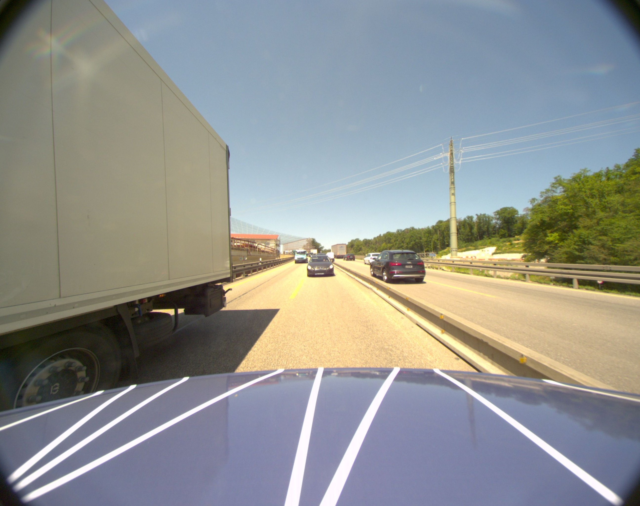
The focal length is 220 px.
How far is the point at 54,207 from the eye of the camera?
5.61 ft

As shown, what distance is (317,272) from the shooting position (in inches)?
572

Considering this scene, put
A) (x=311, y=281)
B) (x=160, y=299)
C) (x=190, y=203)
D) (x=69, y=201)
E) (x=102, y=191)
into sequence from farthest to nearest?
(x=311, y=281)
(x=190, y=203)
(x=160, y=299)
(x=102, y=191)
(x=69, y=201)

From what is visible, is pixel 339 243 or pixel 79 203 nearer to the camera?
pixel 79 203

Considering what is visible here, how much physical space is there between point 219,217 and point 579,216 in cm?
6770

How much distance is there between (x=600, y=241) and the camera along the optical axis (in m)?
36.6

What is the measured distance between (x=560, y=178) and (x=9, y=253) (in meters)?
78.5

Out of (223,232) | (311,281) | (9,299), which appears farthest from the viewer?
(311,281)

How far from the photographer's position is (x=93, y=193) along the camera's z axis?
2005 mm

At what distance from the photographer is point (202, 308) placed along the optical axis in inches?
152

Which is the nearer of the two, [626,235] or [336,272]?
[336,272]

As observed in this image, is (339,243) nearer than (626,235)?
No

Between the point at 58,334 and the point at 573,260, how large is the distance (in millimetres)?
60280

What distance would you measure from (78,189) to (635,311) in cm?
1089

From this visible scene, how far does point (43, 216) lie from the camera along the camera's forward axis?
1631 millimetres

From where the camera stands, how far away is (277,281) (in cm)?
1393

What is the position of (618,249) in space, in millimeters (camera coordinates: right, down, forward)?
(42002, -828, 31703)

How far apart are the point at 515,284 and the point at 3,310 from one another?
14127mm

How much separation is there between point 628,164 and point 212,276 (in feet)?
257

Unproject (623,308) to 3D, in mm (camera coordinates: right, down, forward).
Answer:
(7920, 1398, 5896)

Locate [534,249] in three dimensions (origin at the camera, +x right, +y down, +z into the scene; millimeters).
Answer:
(61157, -1658, 64357)

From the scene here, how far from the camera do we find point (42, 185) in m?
1.64

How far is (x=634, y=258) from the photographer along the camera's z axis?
31306 mm
